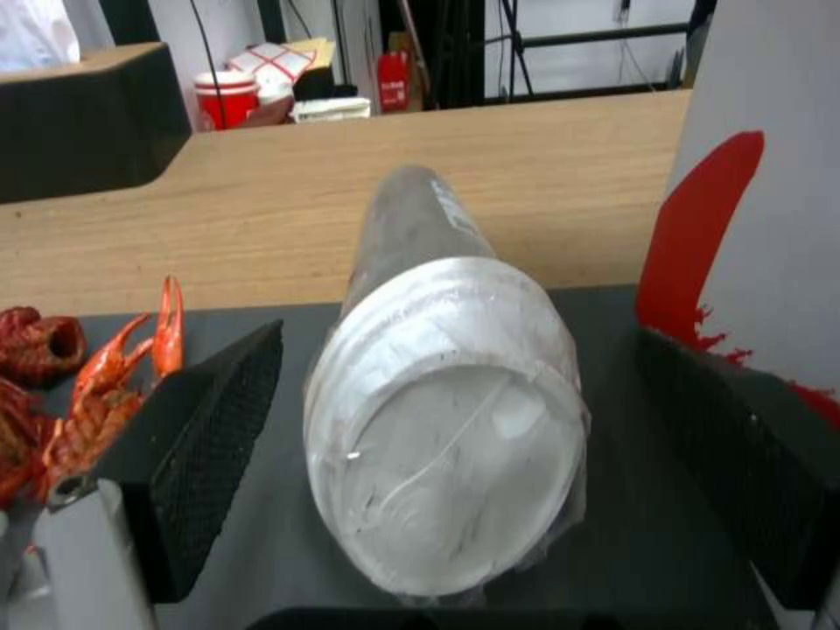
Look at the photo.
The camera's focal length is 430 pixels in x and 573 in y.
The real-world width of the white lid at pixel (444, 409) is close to eight centimetres.
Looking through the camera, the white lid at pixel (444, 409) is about eleven centimetres away.
